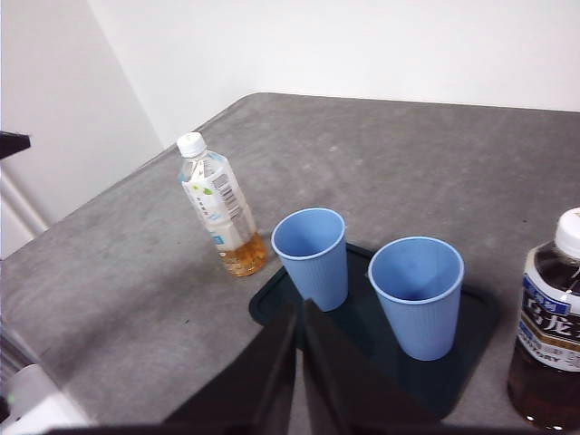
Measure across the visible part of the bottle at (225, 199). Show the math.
Actual span ~ 6.0 cm
Endpoints: (198, 214), (241, 191)
Span in pixels = sqrt((241 - 198)**2 + (214 - 191)**2) = 49 px
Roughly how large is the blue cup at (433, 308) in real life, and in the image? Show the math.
Actual span ~ 11.9 cm
Endpoints: (402, 238), (450, 347)
Span in pixels = sqrt((450 - 402)**2 + (347 - 238)**2) = 119 px
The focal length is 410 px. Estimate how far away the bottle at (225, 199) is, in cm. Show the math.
Distance = focal length * actual span / span in pixels = 410 * 6.0 / 49 = 50.2 cm
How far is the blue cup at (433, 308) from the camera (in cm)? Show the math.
Distance = focal length * actual span / span in pixels = 410 * 11.9 / 119 = 41.0 cm
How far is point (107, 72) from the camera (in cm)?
129.5
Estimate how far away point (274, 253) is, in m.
0.598
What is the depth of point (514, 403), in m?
0.360
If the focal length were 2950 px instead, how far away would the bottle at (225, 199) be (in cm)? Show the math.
Distance = focal length * actual span / span in pixels = 2950 * 6.0 / 49 = 361.2 cm
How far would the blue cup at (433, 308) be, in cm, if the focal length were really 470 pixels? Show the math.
Distance = focal length * actual span / span in pixels = 470 * 11.9 / 119 = 47.0 cm
